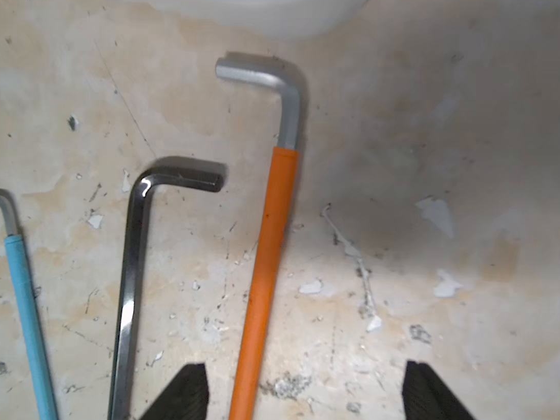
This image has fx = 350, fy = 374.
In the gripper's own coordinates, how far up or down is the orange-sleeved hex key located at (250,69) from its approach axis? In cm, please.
6 cm up
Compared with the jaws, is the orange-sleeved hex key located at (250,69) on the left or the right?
left
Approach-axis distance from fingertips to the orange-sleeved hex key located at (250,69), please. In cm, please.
9 cm
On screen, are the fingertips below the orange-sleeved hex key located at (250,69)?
yes
